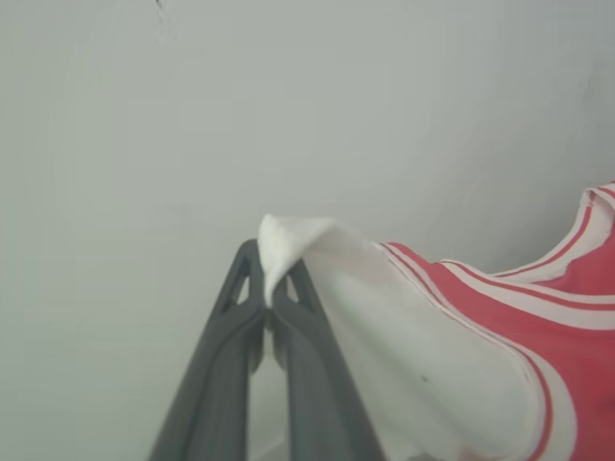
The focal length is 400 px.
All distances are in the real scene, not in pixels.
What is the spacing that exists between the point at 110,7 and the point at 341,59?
258 mm

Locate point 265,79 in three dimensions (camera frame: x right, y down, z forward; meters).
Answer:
(-0.048, -0.174, 0.450)

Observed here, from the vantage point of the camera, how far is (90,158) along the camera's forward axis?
419 millimetres

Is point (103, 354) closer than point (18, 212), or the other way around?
point (18, 212)

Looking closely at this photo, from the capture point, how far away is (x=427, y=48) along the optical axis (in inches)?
19.41

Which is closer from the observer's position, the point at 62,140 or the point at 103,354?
the point at 62,140

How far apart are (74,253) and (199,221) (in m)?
0.151

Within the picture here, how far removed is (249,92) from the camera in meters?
0.449

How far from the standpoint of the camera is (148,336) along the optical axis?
51.9 centimetres

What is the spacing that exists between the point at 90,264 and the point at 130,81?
0.219 m

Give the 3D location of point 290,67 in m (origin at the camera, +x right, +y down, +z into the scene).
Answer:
(-0.020, -0.189, 0.454)

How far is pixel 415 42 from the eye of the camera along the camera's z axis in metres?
0.488

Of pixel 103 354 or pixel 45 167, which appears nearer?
pixel 45 167

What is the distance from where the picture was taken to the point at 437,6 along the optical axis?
482 millimetres

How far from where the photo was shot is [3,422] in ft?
1.637

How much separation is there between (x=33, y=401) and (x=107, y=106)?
40.5cm

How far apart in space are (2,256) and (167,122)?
248 mm

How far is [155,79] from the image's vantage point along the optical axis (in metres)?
0.416

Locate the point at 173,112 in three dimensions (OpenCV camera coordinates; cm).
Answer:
(-14.9, -13.2, 43.1)

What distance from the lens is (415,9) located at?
476mm

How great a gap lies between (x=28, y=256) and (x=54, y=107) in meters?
0.176
